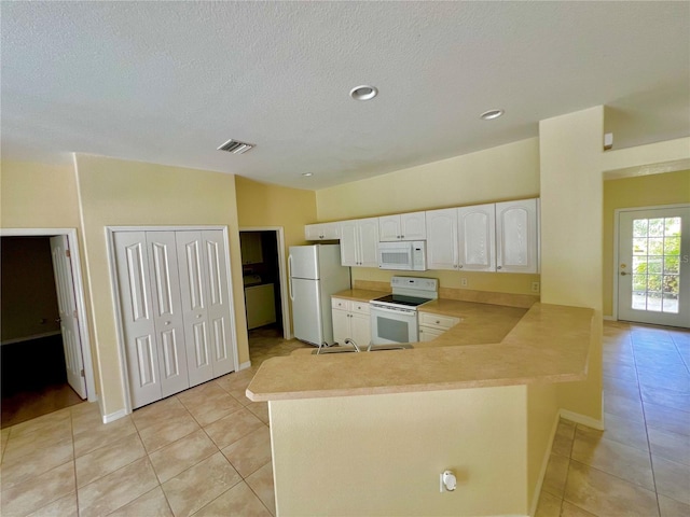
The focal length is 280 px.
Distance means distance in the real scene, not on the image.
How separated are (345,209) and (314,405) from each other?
12.1 ft

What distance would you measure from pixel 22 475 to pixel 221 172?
3249 millimetres

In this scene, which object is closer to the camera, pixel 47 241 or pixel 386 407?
pixel 386 407

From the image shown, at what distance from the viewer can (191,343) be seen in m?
3.38

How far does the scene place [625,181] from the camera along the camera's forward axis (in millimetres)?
4770

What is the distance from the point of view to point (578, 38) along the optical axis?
1.36 m

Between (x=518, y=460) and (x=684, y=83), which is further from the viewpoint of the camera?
(x=684, y=83)

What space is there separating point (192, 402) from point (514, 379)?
3.27m

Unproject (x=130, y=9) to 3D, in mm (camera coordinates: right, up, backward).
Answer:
(-812, 948, -1062)

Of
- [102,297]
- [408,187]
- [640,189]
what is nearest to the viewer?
[102,297]

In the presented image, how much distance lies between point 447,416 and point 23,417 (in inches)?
168

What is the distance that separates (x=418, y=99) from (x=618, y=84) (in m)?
1.29

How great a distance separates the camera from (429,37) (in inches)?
51.1

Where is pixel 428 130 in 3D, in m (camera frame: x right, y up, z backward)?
(0.75, 1.14, -2.50)

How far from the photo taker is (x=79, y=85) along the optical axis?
1.53 m

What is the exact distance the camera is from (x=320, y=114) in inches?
81.0

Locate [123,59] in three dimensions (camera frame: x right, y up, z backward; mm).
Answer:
(-1055, 948, -1332)

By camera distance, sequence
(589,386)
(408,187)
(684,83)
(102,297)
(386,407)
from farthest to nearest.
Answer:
(408,187)
(102,297)
(589,386)
(684,83)
(386,407)

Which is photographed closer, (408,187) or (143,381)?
(143,381)

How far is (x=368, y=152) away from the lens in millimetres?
3031

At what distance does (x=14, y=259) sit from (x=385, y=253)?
21.0 ft

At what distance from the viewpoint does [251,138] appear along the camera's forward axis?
2.44m

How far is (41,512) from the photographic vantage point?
1.88 metres
